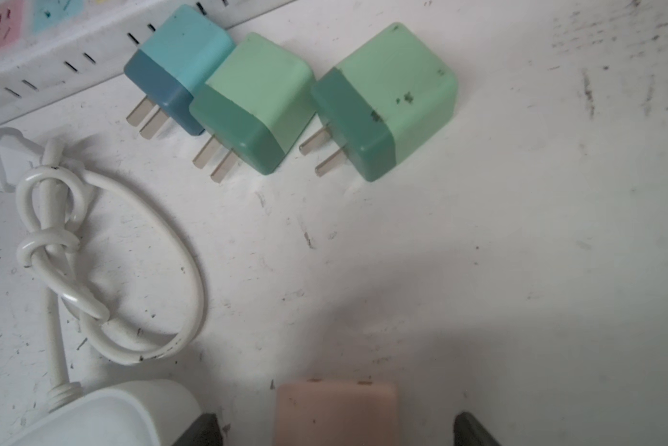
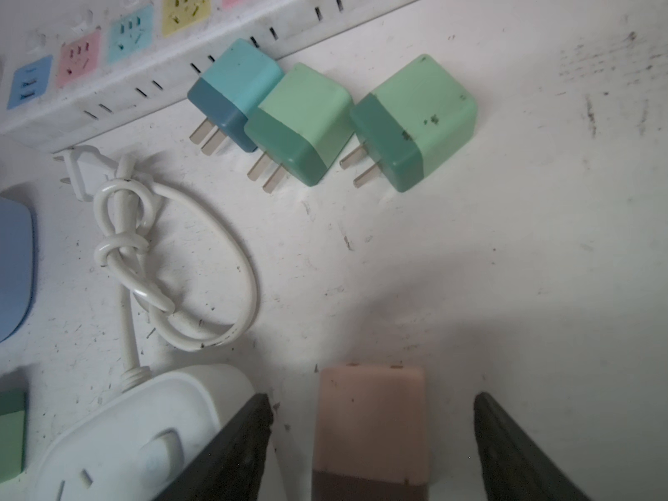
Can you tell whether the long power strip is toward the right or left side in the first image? Left.
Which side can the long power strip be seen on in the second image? Left.
